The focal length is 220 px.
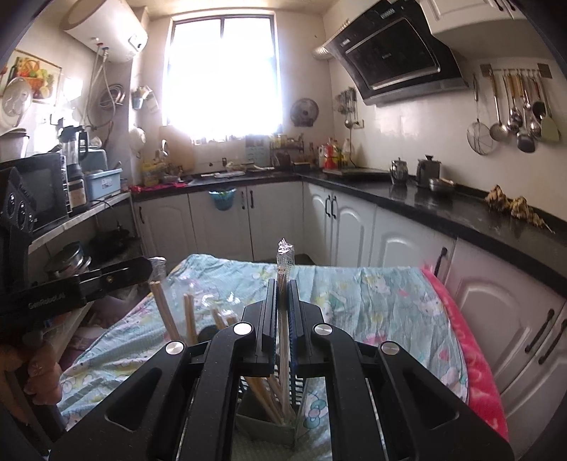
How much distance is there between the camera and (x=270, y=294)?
0.104 metres

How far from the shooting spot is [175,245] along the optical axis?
4.783 feet

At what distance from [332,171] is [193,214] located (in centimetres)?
96.0

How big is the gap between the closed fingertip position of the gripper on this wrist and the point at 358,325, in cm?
33.4

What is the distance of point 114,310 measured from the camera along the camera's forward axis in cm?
84.8

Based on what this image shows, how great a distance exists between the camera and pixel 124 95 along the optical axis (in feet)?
3.790

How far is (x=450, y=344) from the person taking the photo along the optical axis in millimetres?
275

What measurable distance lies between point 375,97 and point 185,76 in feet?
5.713

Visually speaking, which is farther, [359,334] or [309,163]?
[309,163]

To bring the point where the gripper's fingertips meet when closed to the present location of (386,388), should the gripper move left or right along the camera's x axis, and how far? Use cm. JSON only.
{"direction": "right", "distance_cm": 3.3}

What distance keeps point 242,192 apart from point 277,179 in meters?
0.263

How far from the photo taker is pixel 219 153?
6.070ft

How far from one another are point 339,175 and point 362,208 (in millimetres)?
323

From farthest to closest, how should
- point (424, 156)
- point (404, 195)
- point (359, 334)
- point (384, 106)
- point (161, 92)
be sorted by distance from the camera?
point (161, 92), point (384, 106), point (424, 156), point (404, 195), point (359, 334)

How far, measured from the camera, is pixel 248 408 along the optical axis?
167 millimetres

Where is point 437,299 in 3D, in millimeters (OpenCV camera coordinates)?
(366, 157, 399)

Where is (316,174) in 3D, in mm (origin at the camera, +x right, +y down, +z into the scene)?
(245, -411, 1479)

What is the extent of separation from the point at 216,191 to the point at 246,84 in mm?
1221

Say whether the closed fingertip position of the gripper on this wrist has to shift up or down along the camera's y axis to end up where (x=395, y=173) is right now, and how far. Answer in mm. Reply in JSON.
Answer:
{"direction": "up", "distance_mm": 358}

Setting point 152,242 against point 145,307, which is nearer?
point 145,307

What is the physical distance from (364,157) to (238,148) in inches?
44.05

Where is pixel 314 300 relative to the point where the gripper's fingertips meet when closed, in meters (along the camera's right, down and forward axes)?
(0.072, 0.115, 0.339)

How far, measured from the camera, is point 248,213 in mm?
1523

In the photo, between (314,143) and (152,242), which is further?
(314,143)

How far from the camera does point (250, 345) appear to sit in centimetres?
7.4

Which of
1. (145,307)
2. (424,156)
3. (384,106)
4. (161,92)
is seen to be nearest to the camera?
(145,307)

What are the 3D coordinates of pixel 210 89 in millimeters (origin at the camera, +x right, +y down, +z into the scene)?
(-681, -1378, 1678)
